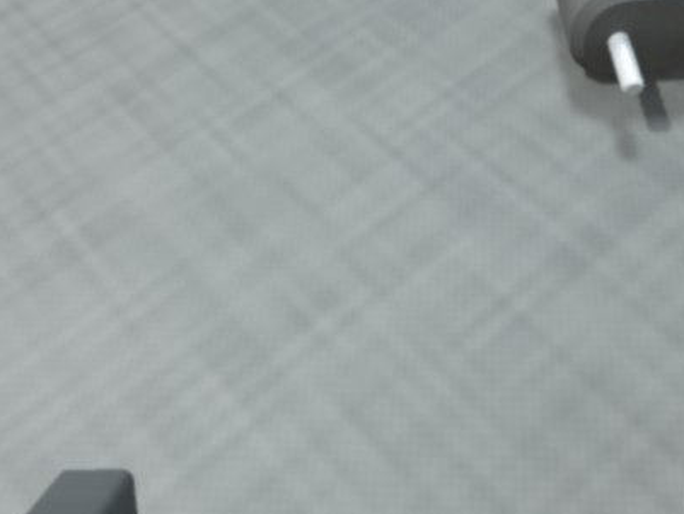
how far is the spot at pixel (x=77, y=98) from the spot at pixel (x=33, y=26) in real life
In m, please. -> 0.032 m
Please report the distance between the lens and the spot at pixel (x=261, y=308). In m, please. -> 0.154 m
The spot at pixel (x=33, y=26) further away than the spot at pixel (x=674, y=460)? -> Yes
Which of these is closer to the viewer: the spot at pixel (x=440, y=142) or the spot at pixel (x=643, y=506)? -> The spot at pixel (x=643, y=506)
What's the z-distance of the spot at pixel (x=515, y=364) from the camera? In m, please. -> 0.140 m
From this vantage point, how far off is the spot at pixel (x=77, y=98)? In m, please. -> 0.194 m
How far are the spot at pixel (x=440, y=142) and the spot at pixel (x=515, y=364) from each other? In m, please. -> 0.056 m
